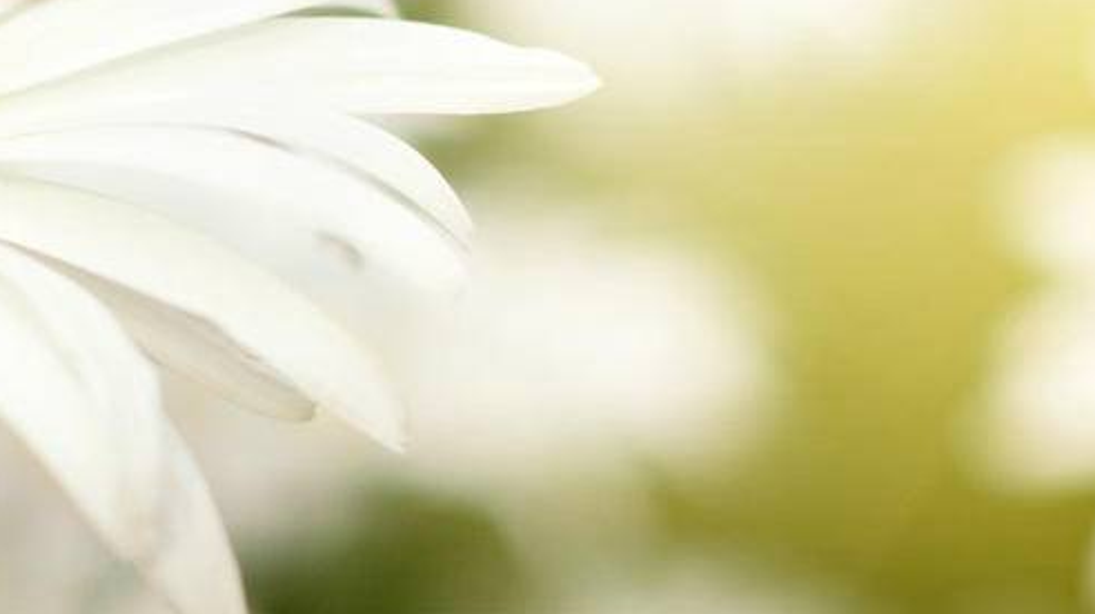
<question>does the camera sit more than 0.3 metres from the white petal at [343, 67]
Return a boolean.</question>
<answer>False</answer>
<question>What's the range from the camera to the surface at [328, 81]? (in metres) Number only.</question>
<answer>0.148</answer>
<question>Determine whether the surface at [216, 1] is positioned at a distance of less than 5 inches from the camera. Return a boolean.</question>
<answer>False</answer>
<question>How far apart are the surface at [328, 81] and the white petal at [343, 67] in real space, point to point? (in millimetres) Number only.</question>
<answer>1</answer>
